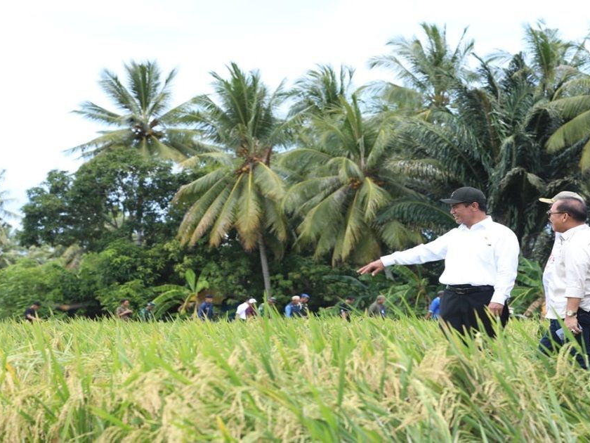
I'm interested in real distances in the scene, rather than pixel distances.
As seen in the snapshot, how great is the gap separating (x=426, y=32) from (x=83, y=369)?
31552 mm

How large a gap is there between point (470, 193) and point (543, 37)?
23.4 meters

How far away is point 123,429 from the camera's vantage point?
277 cm

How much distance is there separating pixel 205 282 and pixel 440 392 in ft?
52.6

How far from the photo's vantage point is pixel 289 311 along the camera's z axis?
1424 centimetres

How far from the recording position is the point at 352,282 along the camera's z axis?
28316 millimetres

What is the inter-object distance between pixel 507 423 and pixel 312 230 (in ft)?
75.7

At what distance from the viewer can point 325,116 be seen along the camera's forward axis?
99.4ft

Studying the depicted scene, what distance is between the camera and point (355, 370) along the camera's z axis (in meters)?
2.86

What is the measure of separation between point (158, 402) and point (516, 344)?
70.8 inches

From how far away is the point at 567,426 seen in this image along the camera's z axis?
8.83 feet

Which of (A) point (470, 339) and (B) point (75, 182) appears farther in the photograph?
(B) point (75, 182)

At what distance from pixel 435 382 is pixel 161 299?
20.2 metres

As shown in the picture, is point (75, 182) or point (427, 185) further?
point (75, 182)

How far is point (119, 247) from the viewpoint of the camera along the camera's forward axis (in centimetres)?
3042

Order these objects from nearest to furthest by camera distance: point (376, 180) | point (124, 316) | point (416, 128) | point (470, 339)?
1. point (470, 339)
2. point (124, 316)
3. point (416, 128)
4. point (376, 180)

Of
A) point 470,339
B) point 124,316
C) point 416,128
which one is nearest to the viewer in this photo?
point 470,339

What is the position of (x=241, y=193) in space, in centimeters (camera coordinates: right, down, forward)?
(-203, -108, 2909)

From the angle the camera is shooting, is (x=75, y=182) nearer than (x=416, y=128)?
No

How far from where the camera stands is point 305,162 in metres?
28.8

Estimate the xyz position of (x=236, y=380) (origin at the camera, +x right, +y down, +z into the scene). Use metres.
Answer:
(-0.20, 0.55, 2.68)

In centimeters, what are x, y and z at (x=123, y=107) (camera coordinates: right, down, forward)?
(-855, -569, 3853)

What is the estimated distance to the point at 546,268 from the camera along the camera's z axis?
5078 millimetres
